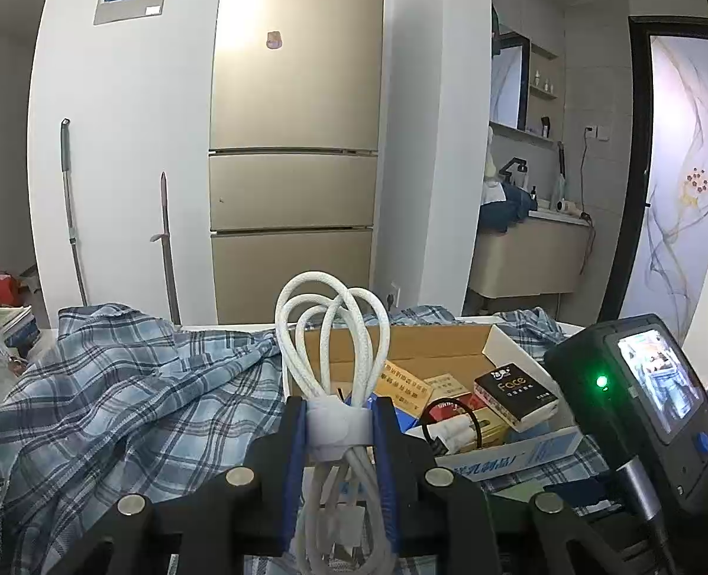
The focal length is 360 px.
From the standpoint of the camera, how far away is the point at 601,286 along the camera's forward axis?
5.772ft

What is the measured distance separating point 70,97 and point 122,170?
0.461 meters

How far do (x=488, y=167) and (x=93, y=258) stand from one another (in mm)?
1754

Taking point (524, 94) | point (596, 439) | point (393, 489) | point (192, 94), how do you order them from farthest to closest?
1. point (524, 94)
2. point (192, 94)
3. point (596, 439)
4. point (393, 489)

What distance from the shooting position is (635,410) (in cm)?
8.9

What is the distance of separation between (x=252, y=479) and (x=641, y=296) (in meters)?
2.157

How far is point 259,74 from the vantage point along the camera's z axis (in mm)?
906

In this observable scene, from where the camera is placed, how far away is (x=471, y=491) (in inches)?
2.68

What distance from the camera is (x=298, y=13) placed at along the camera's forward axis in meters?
0.864

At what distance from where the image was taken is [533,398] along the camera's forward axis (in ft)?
0.848

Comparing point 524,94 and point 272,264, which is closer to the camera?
point 272,264

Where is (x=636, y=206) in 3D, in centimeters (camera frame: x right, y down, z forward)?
(153.3, -47.2, 150.1)

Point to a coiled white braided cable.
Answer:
(339,423)

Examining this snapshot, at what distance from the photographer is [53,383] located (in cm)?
23.0

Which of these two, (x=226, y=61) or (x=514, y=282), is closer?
(x=226, y=61)

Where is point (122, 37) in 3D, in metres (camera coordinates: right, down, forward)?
(-0.965, -1.102, 1.040)

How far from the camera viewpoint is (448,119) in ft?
4.001

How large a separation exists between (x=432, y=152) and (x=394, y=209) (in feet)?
1.225
